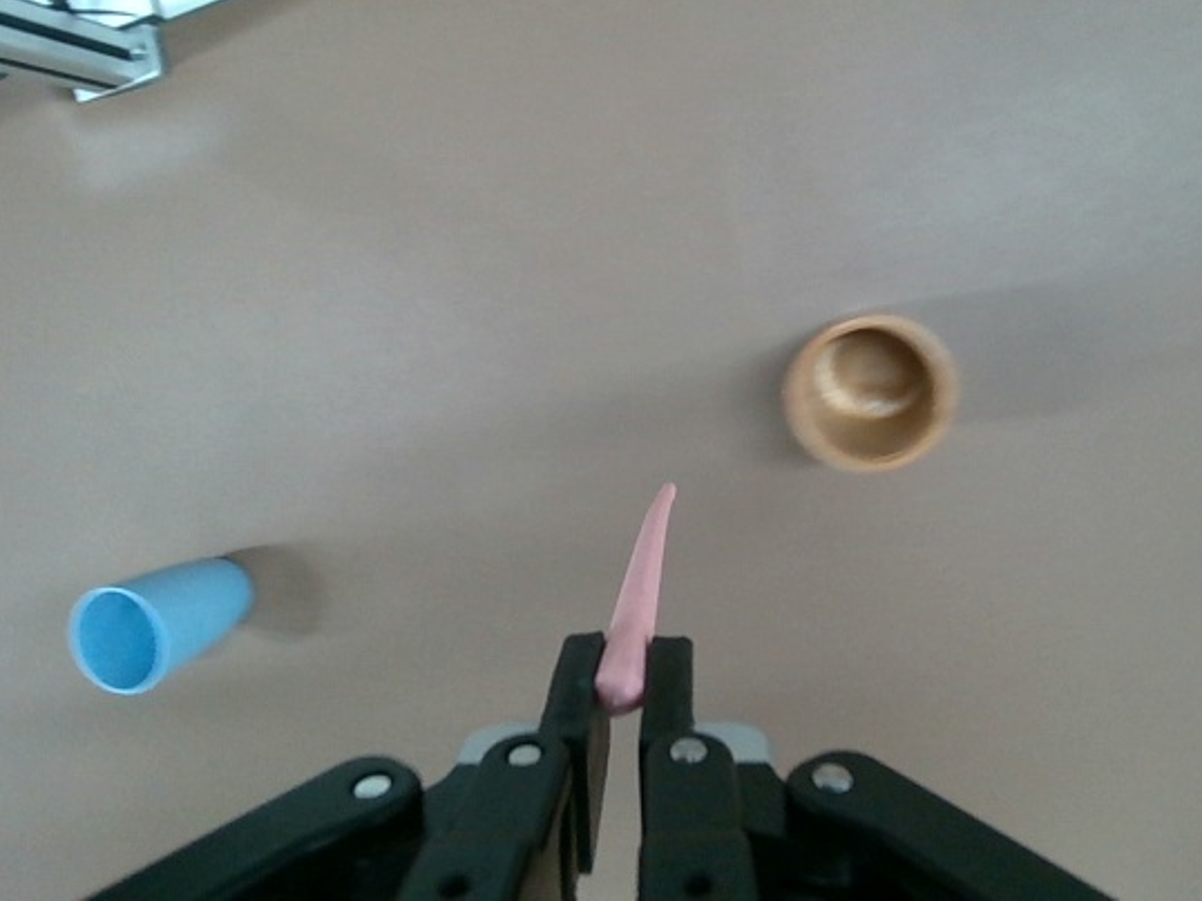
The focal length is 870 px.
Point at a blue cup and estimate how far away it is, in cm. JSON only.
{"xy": [135, 631], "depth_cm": 65.5}
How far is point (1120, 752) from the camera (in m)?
0.57
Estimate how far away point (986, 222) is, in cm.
54.8
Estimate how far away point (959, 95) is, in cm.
54.2
